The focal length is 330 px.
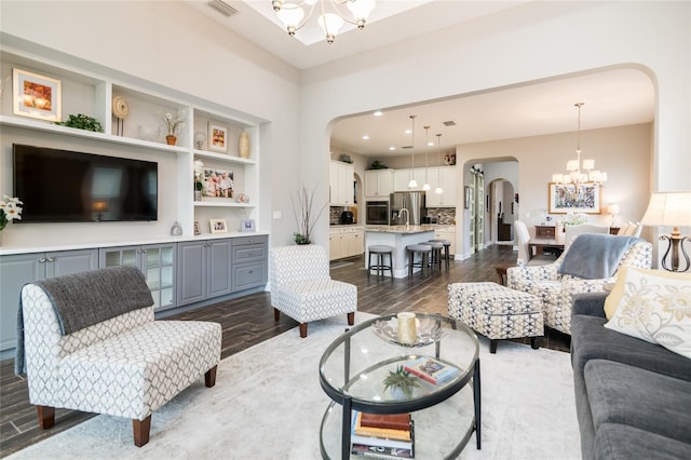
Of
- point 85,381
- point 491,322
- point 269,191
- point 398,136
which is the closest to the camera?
point 85,381

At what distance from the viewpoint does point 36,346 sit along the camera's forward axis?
5.60ft

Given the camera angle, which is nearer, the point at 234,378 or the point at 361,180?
the point at 234,378

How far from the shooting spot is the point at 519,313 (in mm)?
2775

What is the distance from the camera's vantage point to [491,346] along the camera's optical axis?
2.78 metres

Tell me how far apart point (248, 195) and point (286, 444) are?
13.2 ft

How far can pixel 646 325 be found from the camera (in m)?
1.70

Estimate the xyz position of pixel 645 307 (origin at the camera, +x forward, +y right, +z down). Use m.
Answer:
(1.74, 1.58, 0.41)

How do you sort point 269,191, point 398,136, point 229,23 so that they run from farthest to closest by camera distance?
point 398,136, point 269,191, point 229,23

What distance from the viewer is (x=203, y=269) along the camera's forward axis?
4105mm

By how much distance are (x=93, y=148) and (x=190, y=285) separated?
5.84ft

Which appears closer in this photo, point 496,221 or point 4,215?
point 4,215

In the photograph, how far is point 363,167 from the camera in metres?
10.2

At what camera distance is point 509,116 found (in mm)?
6172

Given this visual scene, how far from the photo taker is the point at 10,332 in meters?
2.67

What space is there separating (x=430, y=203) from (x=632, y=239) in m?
6.27

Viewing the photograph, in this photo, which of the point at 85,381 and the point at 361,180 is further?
the point at 361,180

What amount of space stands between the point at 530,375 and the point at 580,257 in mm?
1565

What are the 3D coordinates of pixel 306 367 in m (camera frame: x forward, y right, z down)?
(2.52, -0.30, 1.05)

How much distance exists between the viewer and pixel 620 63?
121 inches

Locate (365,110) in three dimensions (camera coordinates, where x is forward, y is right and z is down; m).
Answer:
(4.64, 0.28, -1.68)

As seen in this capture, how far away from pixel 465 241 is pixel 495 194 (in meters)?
6.08

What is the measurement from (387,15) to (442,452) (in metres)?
4.14
